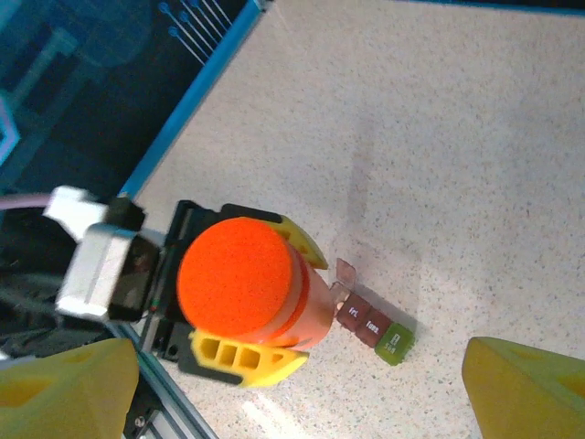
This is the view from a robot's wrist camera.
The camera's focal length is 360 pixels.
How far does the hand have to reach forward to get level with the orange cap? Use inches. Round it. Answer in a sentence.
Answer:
The along-axis distance from the fingertips to the orange cap works out to 2 inches.
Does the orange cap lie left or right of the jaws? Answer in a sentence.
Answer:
To line up with the orange cap, the gripper must shift left.
